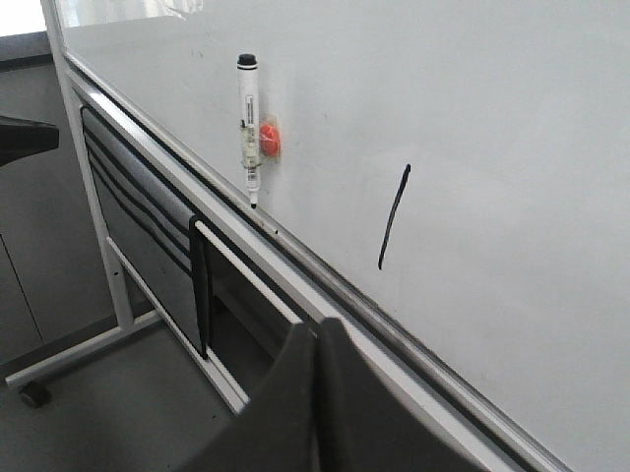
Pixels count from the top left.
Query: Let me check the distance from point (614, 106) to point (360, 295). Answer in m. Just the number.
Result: 0.23
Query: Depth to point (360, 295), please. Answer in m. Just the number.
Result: 0.39
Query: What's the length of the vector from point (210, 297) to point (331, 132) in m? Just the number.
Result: 0.44
